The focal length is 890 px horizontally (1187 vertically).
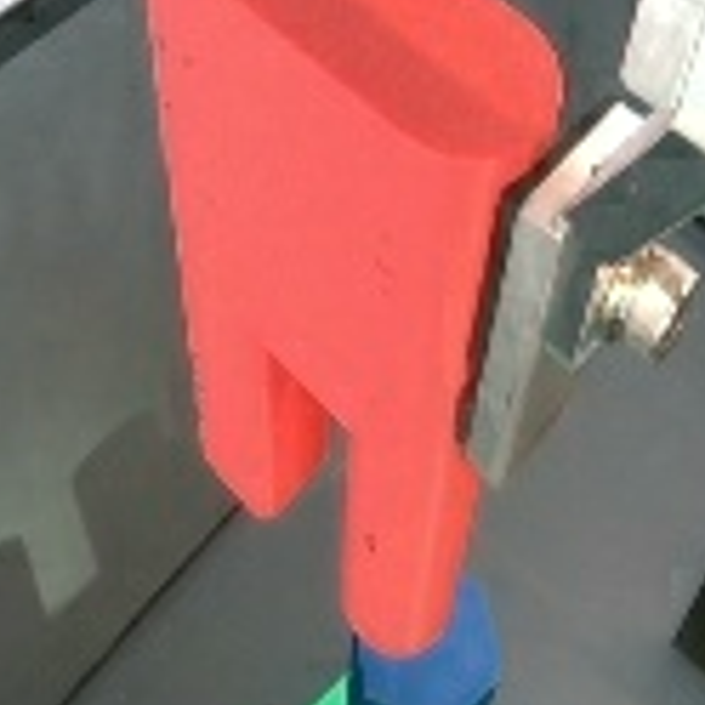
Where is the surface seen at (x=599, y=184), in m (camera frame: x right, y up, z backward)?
(0.028, 0.014, -0.104)

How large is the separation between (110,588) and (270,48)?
1.178 feet

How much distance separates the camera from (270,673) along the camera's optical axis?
444mm

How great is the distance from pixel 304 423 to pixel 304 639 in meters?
0.284

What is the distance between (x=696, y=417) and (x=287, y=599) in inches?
10.14

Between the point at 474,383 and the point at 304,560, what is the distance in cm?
35.7

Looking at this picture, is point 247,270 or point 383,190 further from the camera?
point 247,270

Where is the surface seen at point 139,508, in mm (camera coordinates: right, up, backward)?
(-110, -60, -450)

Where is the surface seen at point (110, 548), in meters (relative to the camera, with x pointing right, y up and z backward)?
(-0.123, -0.075, -0.441)

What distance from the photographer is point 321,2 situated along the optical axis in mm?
121

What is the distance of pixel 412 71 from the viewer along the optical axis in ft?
0.379

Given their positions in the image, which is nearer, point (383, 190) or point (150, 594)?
point (383, 190)

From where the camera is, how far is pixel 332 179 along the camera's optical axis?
0.407ft

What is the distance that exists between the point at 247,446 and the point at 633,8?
53.8 cm

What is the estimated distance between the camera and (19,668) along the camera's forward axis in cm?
41.0

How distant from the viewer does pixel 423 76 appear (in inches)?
4.52

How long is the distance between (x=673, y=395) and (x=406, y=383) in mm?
452

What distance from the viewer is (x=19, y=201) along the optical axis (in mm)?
420

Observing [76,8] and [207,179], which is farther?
[76,8]

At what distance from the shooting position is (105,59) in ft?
1.477

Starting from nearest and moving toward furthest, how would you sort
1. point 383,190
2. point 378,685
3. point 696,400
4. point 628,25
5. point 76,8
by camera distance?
point 383,190
point 378,685
point 76,8
point 696,400
point 628,25

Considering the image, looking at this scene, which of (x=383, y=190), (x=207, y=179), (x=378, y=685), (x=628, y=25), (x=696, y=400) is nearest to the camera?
(x=383, y=190)

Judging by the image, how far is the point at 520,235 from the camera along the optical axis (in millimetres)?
110
